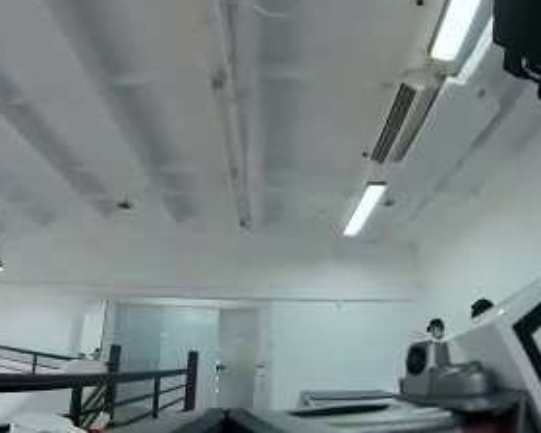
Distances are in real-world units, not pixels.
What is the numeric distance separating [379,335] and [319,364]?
100.5cm

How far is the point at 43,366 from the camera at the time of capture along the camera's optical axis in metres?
3.534

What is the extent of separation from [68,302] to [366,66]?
5.271 metres

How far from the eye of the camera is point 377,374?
388.6 centimetres

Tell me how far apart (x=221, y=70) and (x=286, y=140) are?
110.1 cm

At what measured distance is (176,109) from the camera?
2842 millimetres

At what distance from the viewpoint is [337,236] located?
186.23 inches

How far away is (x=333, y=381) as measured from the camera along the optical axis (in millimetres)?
3854

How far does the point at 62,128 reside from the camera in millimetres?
2922

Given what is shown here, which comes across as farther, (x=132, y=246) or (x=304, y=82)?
(x=132, y=246)

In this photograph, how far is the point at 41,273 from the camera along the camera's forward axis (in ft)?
13.638

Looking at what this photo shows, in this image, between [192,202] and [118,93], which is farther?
[192,202]

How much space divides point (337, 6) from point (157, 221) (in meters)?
4.016

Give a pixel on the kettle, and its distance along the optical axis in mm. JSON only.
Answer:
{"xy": [47, 432], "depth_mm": 339}

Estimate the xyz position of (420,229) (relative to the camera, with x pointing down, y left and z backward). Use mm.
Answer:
(147, -2306, -4384)

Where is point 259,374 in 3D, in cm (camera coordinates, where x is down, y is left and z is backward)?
(298.2, 12.5, -503.5)

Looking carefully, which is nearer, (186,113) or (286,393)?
(186,113)

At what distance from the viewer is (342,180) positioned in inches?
148.18
